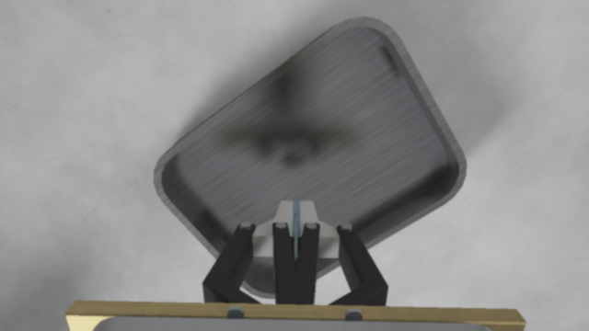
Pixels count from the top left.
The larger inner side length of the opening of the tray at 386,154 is 15 cm.
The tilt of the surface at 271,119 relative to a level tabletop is 0 deg.
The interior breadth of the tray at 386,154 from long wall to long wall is 11 cm.
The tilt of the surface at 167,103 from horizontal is 0 deg.
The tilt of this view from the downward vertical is 20 deg.
